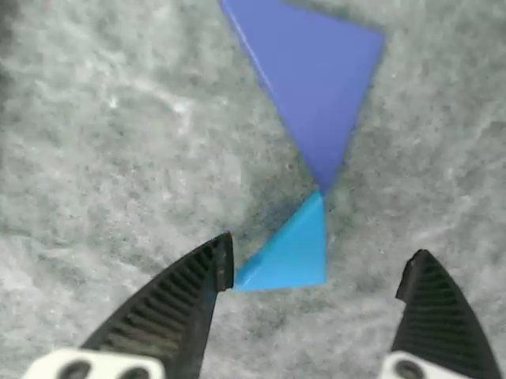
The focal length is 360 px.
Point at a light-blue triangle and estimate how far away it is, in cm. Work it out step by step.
Position in the image: (296, 257)
Opposite edges: (274, 237), (321, 283)
Apparent span = √((321 − 274)² + (283 − 237)²) = 66 px
True span ≈ 2.4 cm
Depth = focal length × true span ÷ apparent span = 360 × 2.4 ÷ 66 = 13.1 cm
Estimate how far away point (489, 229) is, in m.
0.126
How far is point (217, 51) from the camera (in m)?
0.104
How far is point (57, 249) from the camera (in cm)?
12.8
